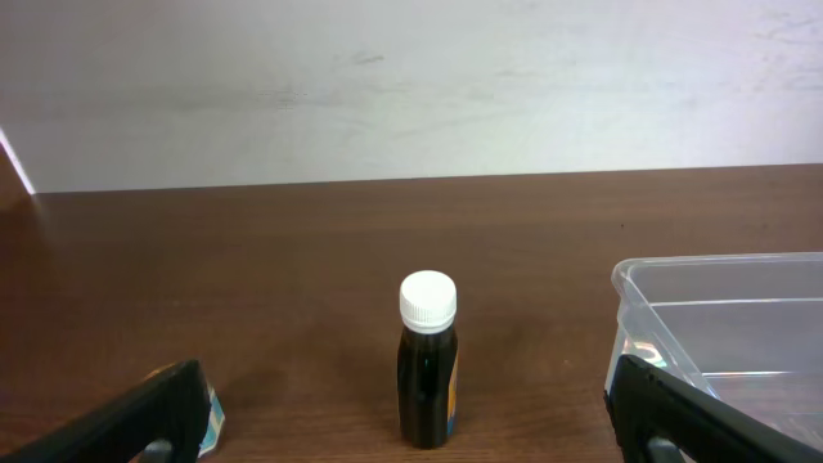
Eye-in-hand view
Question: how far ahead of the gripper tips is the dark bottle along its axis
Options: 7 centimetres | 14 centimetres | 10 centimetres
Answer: 10 centimetres

